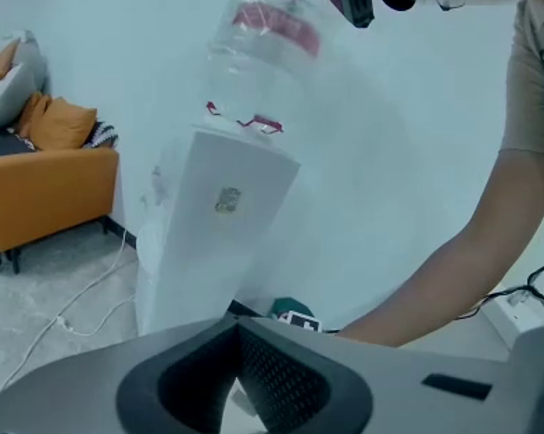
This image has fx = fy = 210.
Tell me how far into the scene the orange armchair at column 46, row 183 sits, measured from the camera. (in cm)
About 59.2 cm

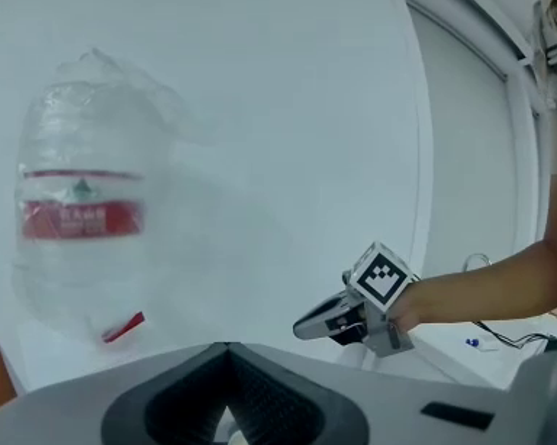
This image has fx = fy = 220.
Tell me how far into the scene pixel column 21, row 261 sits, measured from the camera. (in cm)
About 18.7 cm

